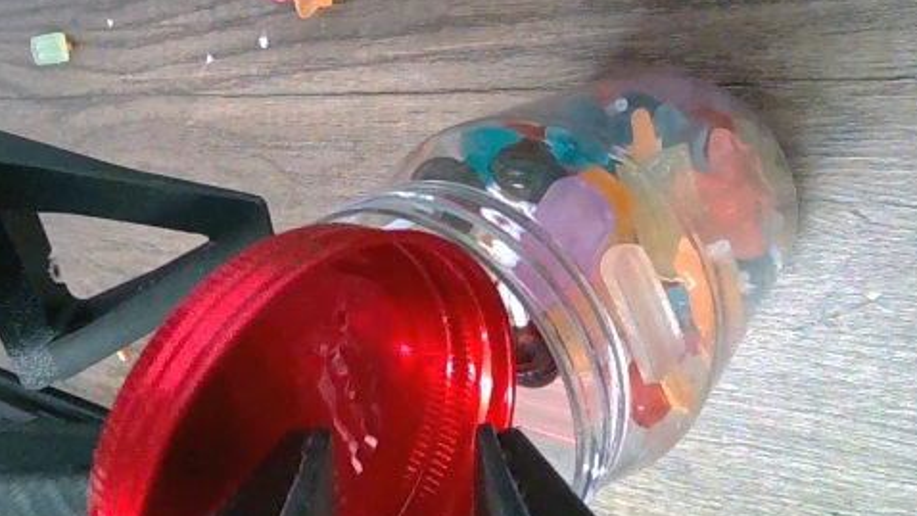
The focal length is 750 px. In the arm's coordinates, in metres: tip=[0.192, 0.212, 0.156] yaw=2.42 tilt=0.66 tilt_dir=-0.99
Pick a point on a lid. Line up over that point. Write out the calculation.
Lid: pixel (361, 332)
Going straight down, the gripper lands at: (495, 397)
Offset right in the image ≈ -0.016 m
Offset up in the image ≈ 0.012 m
Image right, in the arm's axes = (cos(yaw), sin(yaw)) = (cos(2.42), sin(2.42)) = (-0.751, 0.661)
Image up, in the arm's axes = (-sin(yaw), cos(yaw)) = (-0.661, -0.751)
Move = offset right * image right + offset up * image up = -0.016 * (-0.751, 0.661) + 0.012 * (-0.661, -0.751) = (0.004, -0.020) m
Goal = tip + move = (0.192, 0.212) + (0.004, -0.020) = (0.196, 0.192) m
Length of the move = sqrt(0.004^2 + (-0.020)^2) = 0.02040 m
Lined up already (within 0.02 m)? 0.02040 >= 0.02, so no
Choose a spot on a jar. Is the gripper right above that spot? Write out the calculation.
Jar: pixel (626, 208)
Going straight down, the gripper lands at: (495, 397)
Offset right in the image ≈ 0.001 m
Offset up in the image ≈ 0.020 m
Image right, in the arm's axes = (cos(yaw), sin(yaw)) = (cos(2.42), sin(2.42)) = (-0.751, 0.661)
Image up, in the arm's axes = (-sin(yaw), cos(yaw)) = (-0.661, -0.751)
Move = offset right * image right + offset up * image up = 0.001 * (-0.751, 0.661) + 0.020 * (-0.661, -0.751) = (-0.014, -0.014) m
Goal = tip + move = (0.192, 0.212) + (-0.014, -0.014) = (0.178, 0.198) m
Length of the move = sqrt((-0.014)^2 + (-0.014)^2) = 0.01980 m
Lined up (within 0.02 m)? 0.01980 < 0.02, so yes
